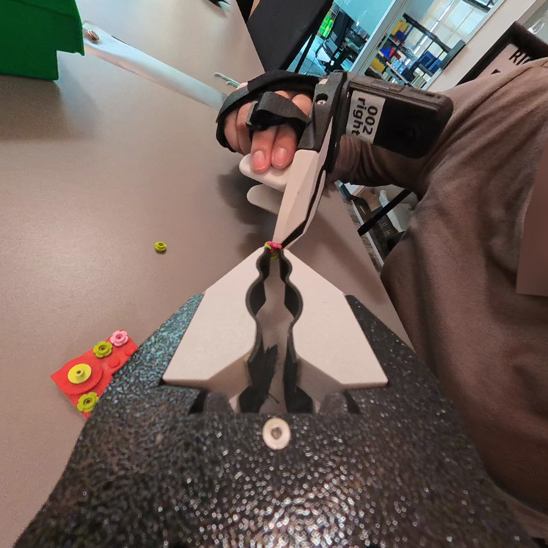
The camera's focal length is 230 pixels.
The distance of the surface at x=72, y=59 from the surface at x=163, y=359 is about 332 millimetres.
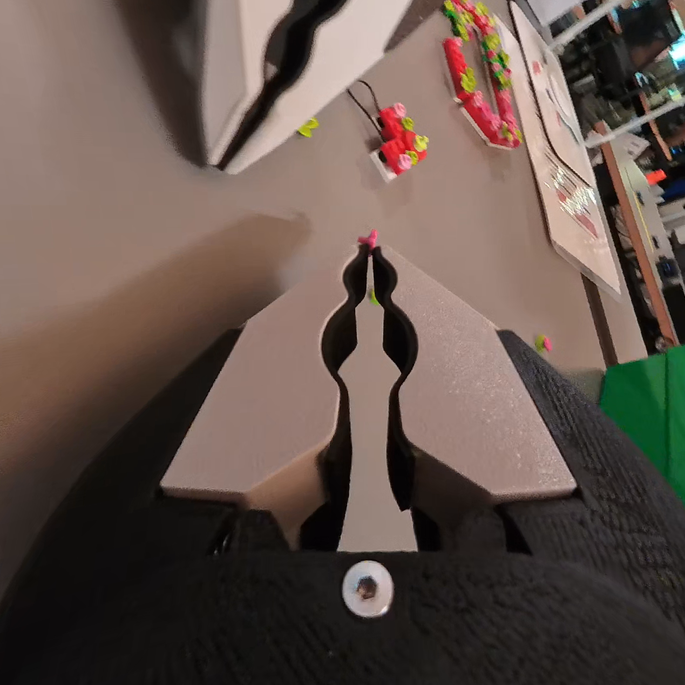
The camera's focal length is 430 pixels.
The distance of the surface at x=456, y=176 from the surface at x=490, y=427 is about 236 millimetres.
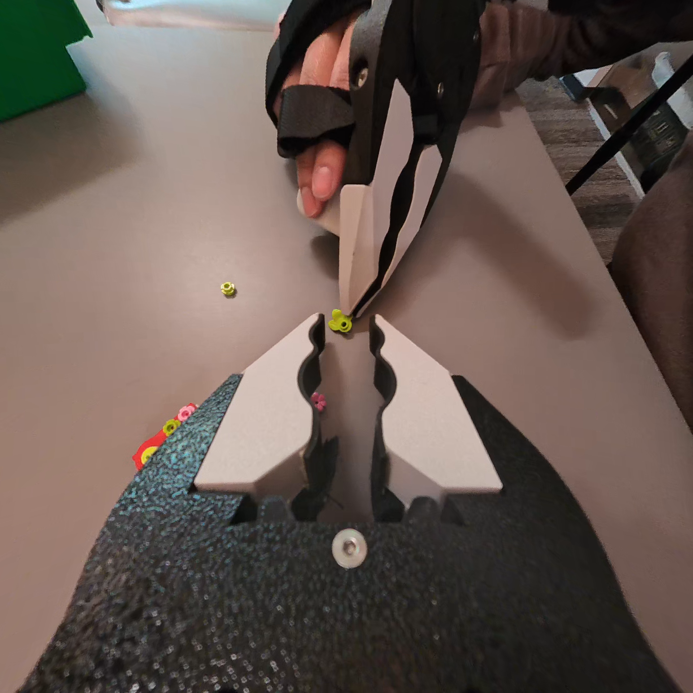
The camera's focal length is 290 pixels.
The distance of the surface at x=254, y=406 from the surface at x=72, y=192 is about 204 millimetres.
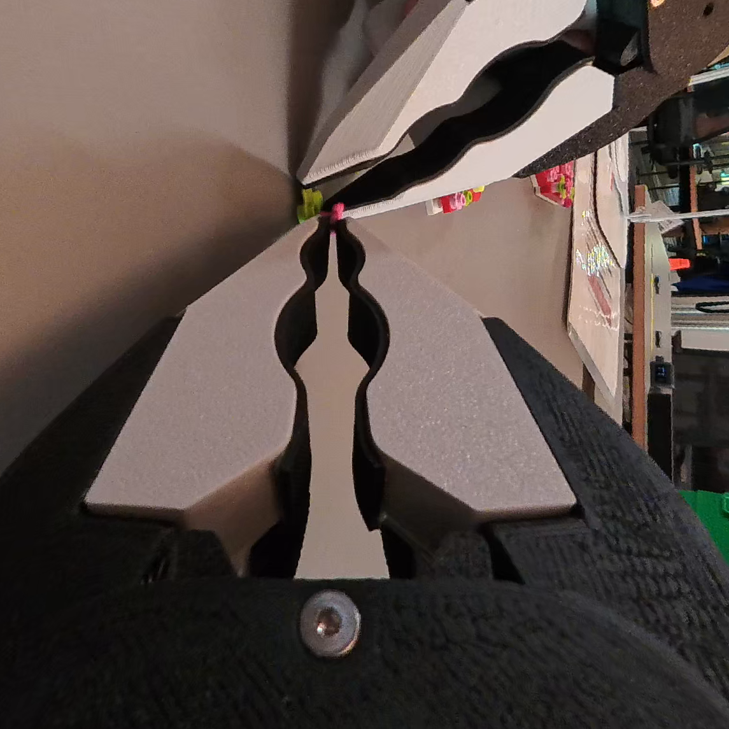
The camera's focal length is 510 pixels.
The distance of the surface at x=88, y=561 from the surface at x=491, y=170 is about 147 millimetres.
